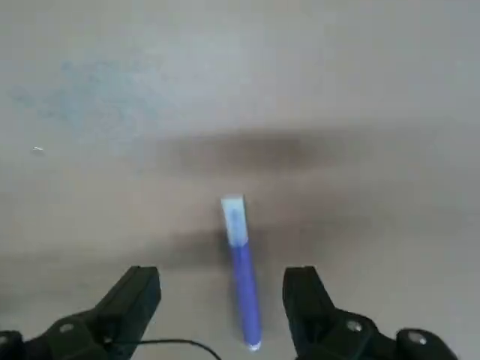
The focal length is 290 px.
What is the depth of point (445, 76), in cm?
20.5
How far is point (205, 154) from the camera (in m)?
0.218
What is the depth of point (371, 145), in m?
0.216
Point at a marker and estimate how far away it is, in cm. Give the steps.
Position in the image: (247, 285)
Endpoints: (234, 274), (253, 271)
Span in pixels = √((253 - 234)² + (274 - 271)²) = 19 px
Actual span ≈ 1.6 cm
Distance = focal length × actual span / span in pixels = 290 × 1.6 / 19 = 24.4 cm
